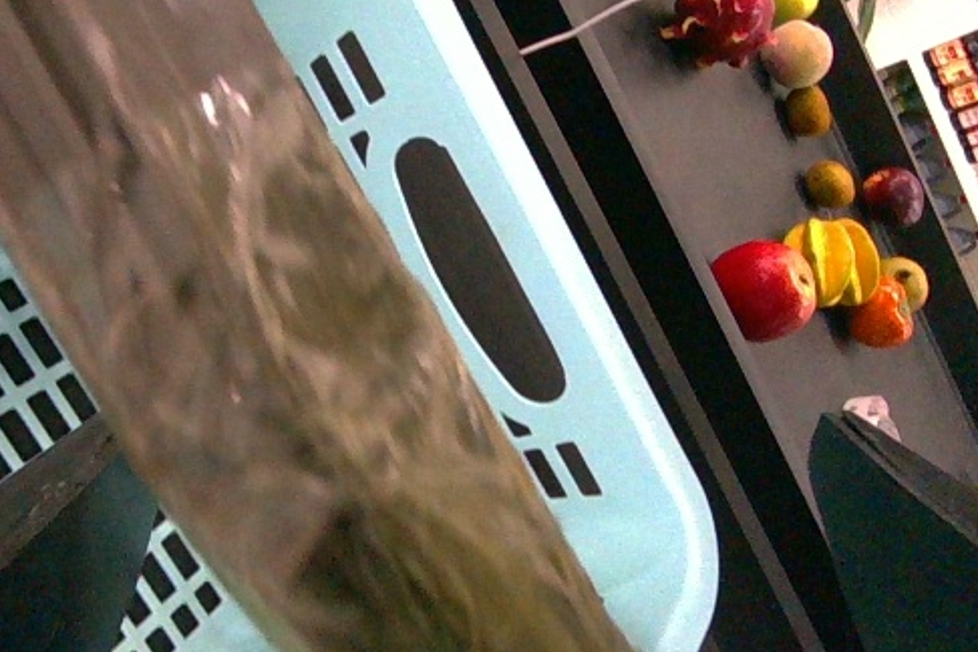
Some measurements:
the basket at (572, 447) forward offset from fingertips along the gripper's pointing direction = 16.0 cm.
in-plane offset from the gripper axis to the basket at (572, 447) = Right 5.5 cm / down 14.3 cm.
